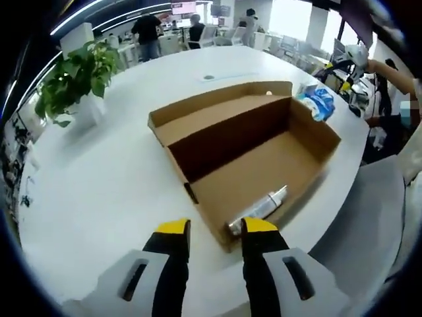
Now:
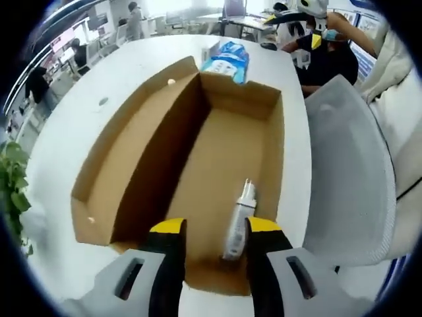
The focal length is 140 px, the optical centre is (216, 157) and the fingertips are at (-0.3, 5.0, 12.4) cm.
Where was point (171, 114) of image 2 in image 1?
[255, 111]
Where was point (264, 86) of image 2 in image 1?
[331, 129]
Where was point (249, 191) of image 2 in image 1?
[281, 193]
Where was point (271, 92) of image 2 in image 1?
[333, 137]
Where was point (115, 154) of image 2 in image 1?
[200, 113]
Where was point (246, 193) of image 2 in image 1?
[279, 193]
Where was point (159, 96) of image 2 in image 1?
[255, 98]
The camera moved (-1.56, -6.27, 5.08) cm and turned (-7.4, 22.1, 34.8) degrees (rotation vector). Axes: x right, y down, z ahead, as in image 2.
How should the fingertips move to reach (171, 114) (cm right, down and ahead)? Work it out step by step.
Same point in image 1: (255, 111)
Lens distortion: too large to triangulate
Depth ~ 17.8 cm
Right of the camera ~ -6.2 cm
Down from the camera ~ -5.8 cm
Offset = (right, down, depth) - fingertips = (-6.2, -5.8, 17.8) - (-0.3, 5.0, 12.4) = (-5.9, -10.8, 5.4) cm
Between the fingers? no
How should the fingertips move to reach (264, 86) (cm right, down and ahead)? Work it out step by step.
Same point in image 1: (331, 129)
Lens distortion: too large to triangulate
Depth ~ 20.8 cm
Right of the camera ~ 8.3 cm
Down from the camera ~ -12.1 cm
Offset = (right, down, depth) - fingertips = (8.3, -12.1, 20.8) - (-0.3, 5.0, 12.4) = (8.6, -17.1, 8.4) cm
Between the fingers? no
